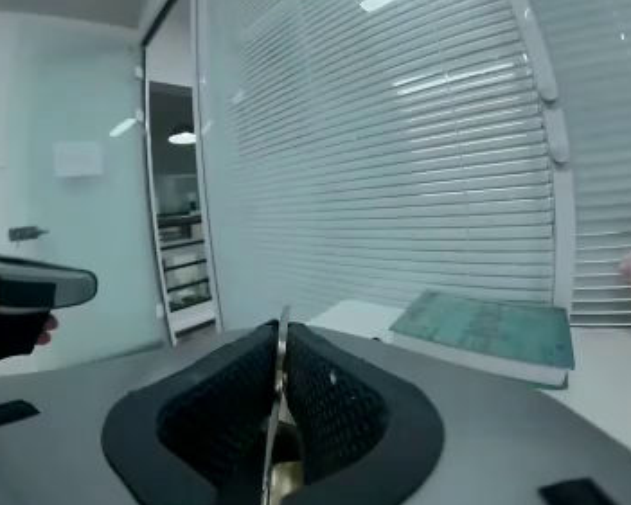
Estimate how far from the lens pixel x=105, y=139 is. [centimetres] 137.6 cm from the camera.
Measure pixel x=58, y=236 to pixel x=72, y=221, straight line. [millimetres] Somewhere around 126 mm.
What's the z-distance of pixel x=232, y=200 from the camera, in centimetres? Roughly 92.9 cm from the viewpoint.
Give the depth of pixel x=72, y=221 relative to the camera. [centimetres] Maybe 127.6 cm.
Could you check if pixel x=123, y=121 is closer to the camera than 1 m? No.
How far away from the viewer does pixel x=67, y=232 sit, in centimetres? The camera is 125.5 cm from pixel x=67, y=232.
